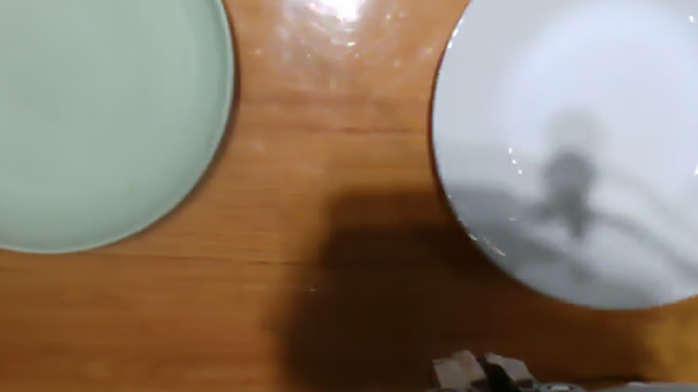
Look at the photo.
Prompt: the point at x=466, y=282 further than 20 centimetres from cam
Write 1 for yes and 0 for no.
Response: 1

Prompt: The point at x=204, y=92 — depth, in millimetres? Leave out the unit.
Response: 390

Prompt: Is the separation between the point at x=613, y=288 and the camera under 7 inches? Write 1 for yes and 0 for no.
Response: 0

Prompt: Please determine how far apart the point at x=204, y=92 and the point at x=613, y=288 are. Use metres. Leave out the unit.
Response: 0.246

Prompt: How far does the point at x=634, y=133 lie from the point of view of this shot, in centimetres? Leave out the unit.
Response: 40.2

